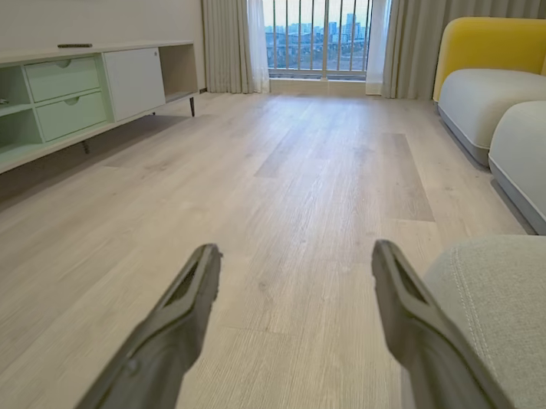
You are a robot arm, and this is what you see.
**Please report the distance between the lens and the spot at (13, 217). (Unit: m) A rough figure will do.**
About 1.3m

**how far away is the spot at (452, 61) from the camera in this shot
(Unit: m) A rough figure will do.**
About 2.6m

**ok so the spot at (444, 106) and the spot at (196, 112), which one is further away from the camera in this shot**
The spot at (196, 112)

